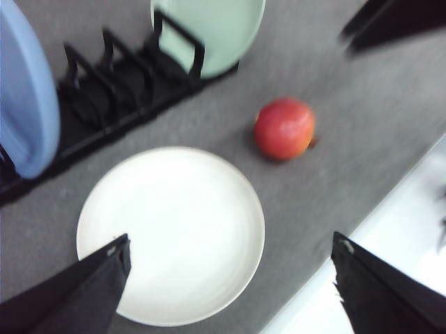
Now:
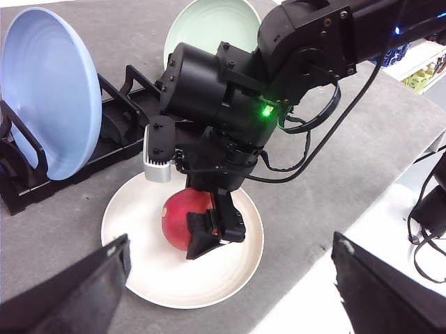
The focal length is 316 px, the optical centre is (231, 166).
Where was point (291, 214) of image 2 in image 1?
[300, 201]
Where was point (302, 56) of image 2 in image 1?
moved
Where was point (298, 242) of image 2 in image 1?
[307, 235]
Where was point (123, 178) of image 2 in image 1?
[107, 168]
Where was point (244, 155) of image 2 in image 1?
moved
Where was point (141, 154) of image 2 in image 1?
[126, 134]
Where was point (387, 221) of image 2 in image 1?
[417, 203]
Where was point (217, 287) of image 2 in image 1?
[210, 296]
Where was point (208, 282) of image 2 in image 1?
[200, 290]
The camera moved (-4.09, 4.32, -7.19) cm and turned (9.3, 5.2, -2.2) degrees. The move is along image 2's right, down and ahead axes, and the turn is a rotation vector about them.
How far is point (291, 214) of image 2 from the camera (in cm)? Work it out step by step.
Match in image 1: (300, 201)
Lens distortion: small
Corrected for the turn = (300, 201) rotated by (-9.3, -5.2, 2.2) degrees = (270, 256)
Shift in y = 256 − 214 = 42 px
Pixels from centre = 256 − 166 = 90 px
Depth = (focal length × move down − pixels from centre × move ahead) / shift = (316 × 4.32 − 90 × (-7.19)) / 42 = (1365.12 − (-647.1)) / 42 = 2012.22 / 42 = 47.9 cm
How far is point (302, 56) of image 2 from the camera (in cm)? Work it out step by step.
Match in image 1: it moved, so can't triangulate
Depth ≈ 23.1 cm
